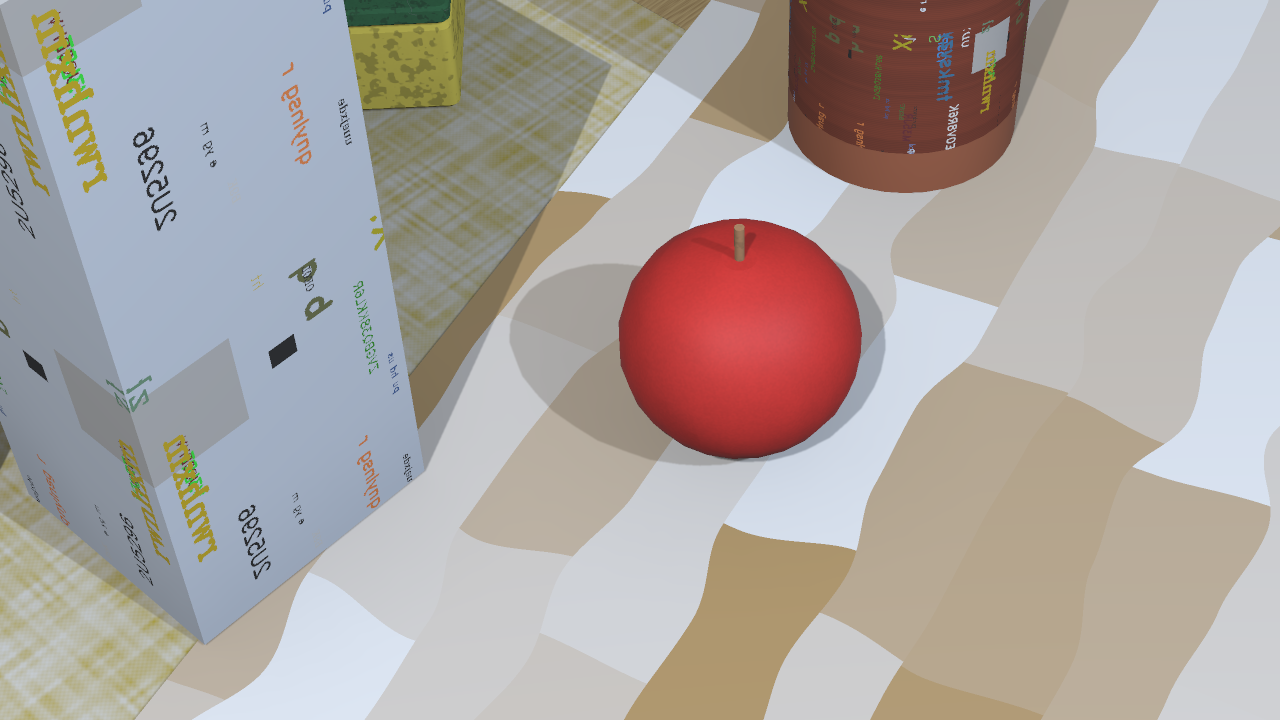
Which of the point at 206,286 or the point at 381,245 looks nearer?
the point at 206,286

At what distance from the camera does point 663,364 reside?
0.51m

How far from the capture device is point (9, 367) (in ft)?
1.59

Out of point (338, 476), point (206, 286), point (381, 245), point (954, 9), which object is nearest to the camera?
point (206, 286)

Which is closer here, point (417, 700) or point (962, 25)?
point (417, 700)

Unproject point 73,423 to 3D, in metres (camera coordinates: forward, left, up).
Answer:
(0.474, 0.128, -0.014)

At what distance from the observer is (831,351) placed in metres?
0.51

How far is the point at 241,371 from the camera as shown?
1.515 feet

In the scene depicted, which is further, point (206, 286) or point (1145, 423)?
point (1145, 423)

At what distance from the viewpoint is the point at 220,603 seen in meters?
0.50

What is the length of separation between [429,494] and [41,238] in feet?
0.47

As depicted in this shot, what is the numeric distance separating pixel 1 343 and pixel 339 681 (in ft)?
0.36

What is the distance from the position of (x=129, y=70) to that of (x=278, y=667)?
0.17 metres

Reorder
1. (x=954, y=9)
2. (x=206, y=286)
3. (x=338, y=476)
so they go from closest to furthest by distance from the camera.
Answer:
(x=206, y=286) < (x=338, y=476) < (x=954, y=9)

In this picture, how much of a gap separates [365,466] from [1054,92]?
0.813ft

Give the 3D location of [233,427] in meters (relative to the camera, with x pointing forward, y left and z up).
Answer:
(0.469, 0.091, -0.015)

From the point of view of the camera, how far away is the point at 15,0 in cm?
36.5

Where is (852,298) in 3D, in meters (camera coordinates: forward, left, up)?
(0.519, -0.053, 0.015)

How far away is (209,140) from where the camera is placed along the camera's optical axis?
1.374ft

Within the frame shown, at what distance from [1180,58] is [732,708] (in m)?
0.27

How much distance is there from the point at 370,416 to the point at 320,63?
106mm

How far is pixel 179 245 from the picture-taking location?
42.7cm

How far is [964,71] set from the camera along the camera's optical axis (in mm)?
573
